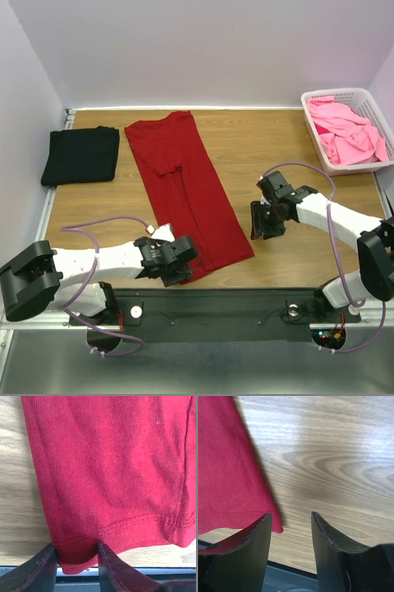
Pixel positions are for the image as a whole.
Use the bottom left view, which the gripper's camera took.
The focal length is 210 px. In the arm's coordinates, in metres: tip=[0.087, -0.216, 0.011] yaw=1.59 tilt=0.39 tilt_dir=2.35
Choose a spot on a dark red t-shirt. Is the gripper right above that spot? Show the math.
Dark red t-shirt: pixel (126, 464)
Going straight down, the gripper lands at: (77, 547)
Error right in the picture ≈ 0.031 m
Error up in the picture ≈ 0.058 m
Picture right, in the arm's axes = (cos(yaw), sin(yaw)) = (cos(1.59), sin(1.59)) = (-0.019, 1.000)
Picture up, in the arm's axes = (-sin(yaw), cos(yaw)) = (-1.000, -0.019)
Move = error right * picture right + error up * picture up = 0.031 * (-0.019, 1.000) + 0.058 * (-1.000, -0.019) = (-0.059, 0.030) m
Goal = tip + move = (0.087, -0.216) + (-0.059, 0.030) = (0.028, -0.186) m
Length of the move = sqrt((-0.059)^2 + 0.030^2) = 0.066 m
Lined up (within 0.02 m)? 0.066 >= 0.02, so no
